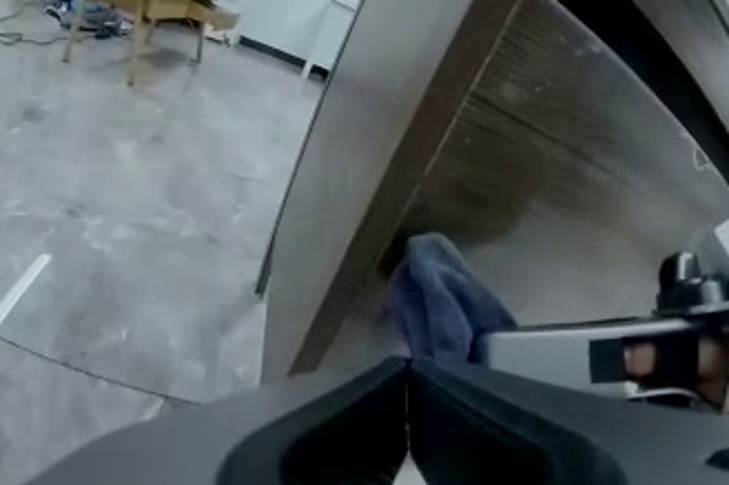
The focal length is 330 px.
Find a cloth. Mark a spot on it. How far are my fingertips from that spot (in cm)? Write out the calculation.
Where the fingertips would meet: at (419, 349), depth ≈ 11.0 cm
Cloth: at (442, 306), depth ≈ 16.1 cm
Ahead = object depth - fingertip depth = 16.1 - 11.0 = 5.1 cm
Right of the fingertips ≈ 1.5 cm
Down from the fingertips ≈ 0.2 cm
Straight-line distance = √(ahead² + right² + down²) = √(5.1² + 1.5² + 0.2²) = 5.3 cm
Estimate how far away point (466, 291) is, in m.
0.169
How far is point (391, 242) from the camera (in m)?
0.190
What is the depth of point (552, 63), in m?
0.155
